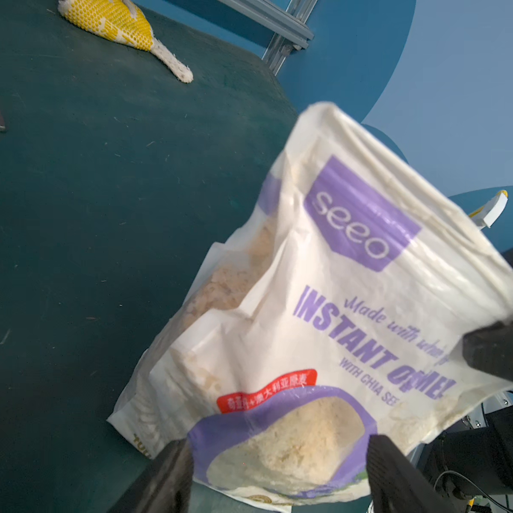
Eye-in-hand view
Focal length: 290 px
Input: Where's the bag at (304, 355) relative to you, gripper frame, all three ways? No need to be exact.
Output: right: 0.01 metres, up: 0.02 metres, forward: 0.02 metres
